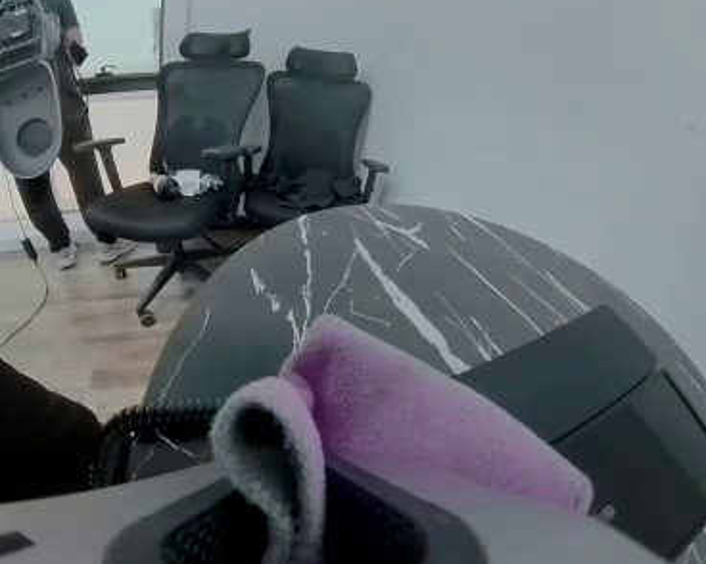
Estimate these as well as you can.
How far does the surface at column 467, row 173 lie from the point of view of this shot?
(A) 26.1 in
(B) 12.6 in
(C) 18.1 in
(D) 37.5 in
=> (D) 37.5 in
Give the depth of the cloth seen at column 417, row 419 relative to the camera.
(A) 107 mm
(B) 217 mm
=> (A) 107 mm
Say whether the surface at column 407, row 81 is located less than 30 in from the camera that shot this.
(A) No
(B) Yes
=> (A) No
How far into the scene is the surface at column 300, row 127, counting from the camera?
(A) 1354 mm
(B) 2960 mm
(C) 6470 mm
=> (A) 1354 mm
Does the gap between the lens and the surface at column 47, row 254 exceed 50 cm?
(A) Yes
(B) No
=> (A) Yes
